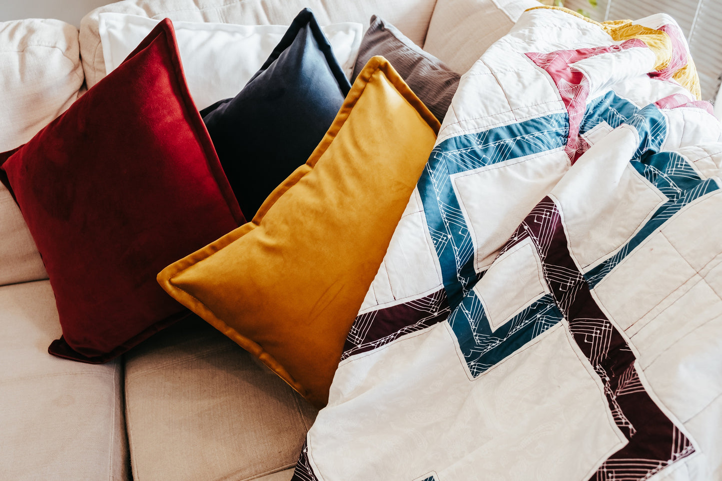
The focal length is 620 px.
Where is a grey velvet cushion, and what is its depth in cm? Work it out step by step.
Location: (409, 66)
Edge pixels: (366, 31), (451, 97)
Span in pixels = √((451 − 366)² + (97 − 31)²) = 108 px
Real span ≈ 19.3 cm
Depth = focal length × real span / span in pixels = 620 × 19.3 / 108 = 110.8 cm
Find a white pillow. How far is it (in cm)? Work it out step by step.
Location: (217, 49)
Edge pixels: (102, 47), (356, 53)
Span in pixels = √((356 − 102)² + (53 − 47)²) = 254 px
Real span ≈ 50.4 cm
Depth = focal length × real span / span in pixels = 620 × 50.4 / 254 = 123.0 cm
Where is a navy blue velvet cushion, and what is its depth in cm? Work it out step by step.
Location: (279, 113)
Edge pixels: (234, 192), (324, 35)
Span in pixels = √((324 − 234)² + (192 − 35)²) = 181 px
Real span ≈ 29.0 cm
Depth = focal length × real span / span in pixels = 620 × 29.0 / 181 = 99.3 cm
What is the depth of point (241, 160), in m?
0.991
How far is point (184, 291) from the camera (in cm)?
84.2
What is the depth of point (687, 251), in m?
0.725
